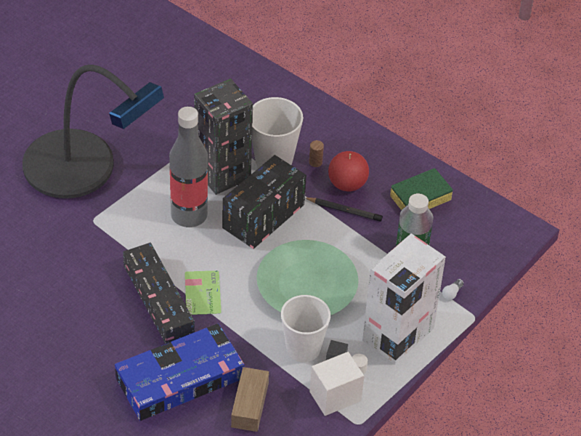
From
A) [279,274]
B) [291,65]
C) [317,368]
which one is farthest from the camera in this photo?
[291,65]

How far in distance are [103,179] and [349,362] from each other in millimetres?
562

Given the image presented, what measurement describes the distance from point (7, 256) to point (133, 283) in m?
0.208

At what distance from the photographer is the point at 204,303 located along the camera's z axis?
2685mm

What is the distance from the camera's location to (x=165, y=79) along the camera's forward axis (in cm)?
301.0

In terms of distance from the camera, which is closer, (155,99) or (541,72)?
(155,99)

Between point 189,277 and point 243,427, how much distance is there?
11.72 inches

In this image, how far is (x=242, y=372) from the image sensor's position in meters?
2.563

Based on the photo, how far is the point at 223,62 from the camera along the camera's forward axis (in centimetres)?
304.3

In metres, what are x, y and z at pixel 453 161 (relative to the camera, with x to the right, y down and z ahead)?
(0.365, -0.126, 3.863)

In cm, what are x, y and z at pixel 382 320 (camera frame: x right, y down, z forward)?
(13.7, 15.2, 257.4)

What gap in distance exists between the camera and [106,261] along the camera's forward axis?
8.974 feet

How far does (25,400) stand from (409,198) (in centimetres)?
66.3

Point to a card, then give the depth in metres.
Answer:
(202, 292), 2.699 metres

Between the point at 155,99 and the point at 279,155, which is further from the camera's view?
the point at 279,155

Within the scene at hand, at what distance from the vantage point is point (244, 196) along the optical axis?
2.737 m

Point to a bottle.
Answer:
(188, 173)

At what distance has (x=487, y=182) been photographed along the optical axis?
3824 mm

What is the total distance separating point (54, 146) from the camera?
2.871m
